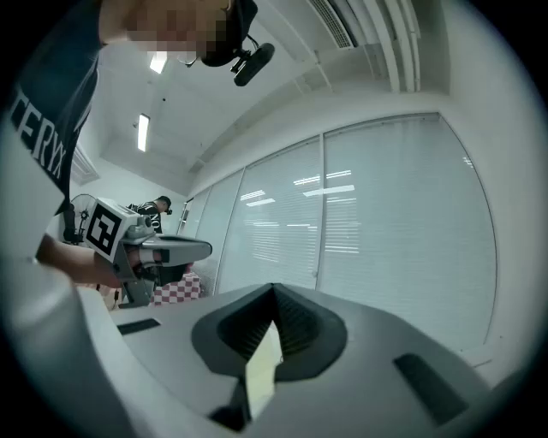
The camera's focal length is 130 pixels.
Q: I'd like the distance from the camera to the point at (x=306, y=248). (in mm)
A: Roughly 794 millimetres from the viewpoint.
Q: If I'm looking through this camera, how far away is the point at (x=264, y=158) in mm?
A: Approximately 1341 millimetres.
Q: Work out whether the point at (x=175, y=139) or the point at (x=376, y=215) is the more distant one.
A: The more distant is the point at (x=175, y=139).
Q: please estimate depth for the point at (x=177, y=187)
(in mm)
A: It's 2748 millimetres away.
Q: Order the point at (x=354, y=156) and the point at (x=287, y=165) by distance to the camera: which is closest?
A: Going with the point at (x=354, y=156).
